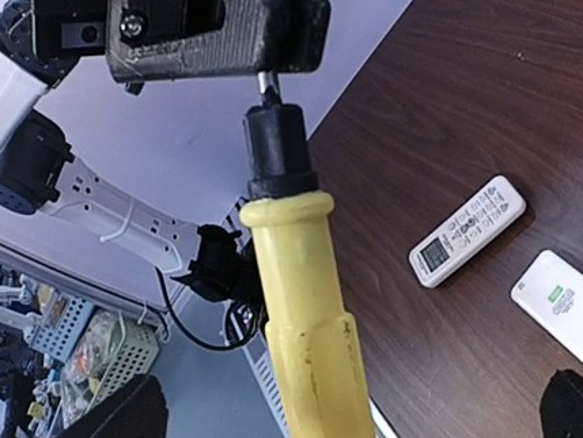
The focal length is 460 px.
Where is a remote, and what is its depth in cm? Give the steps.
Position in the image: (496, 204)
Edges: (417, 275), (516, 189)
Apparent span = sqrt((516 - 417)^2 + (275 - 189)^2) = 131 px
True span: about 13.1 cm
Distance from the camera = focal length * true span / apparent span = 460 * 13.1 / 131 = 46.0 cm
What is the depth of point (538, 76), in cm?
49.2
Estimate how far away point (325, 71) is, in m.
0.768
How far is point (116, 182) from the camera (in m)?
0.702
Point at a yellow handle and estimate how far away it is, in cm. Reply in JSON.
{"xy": [315, 350], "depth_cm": 8.4}
